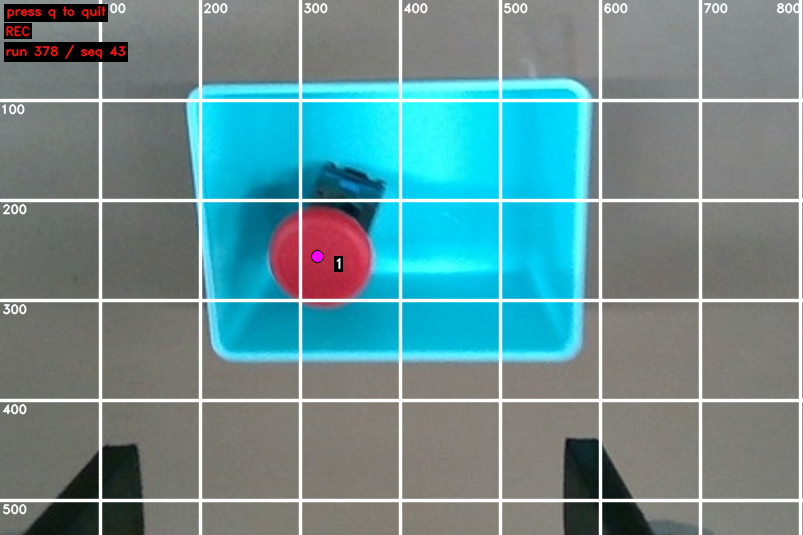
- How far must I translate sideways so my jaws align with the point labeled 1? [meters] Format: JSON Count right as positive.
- {"right_m": -0.020}
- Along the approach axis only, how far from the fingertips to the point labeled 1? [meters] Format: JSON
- {"result_m": 0.097}
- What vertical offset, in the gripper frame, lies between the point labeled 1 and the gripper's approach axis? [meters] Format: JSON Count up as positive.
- {"up_m": 0.029}
